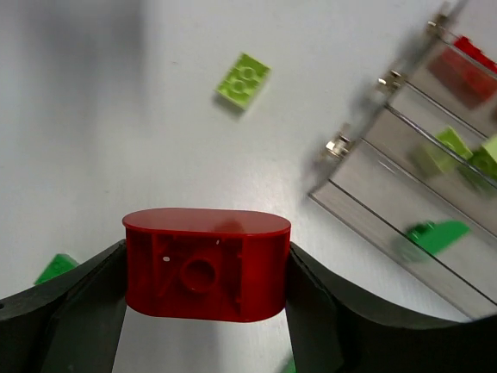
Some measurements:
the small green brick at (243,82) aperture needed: 0.035 m
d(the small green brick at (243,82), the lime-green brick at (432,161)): 0.180 m
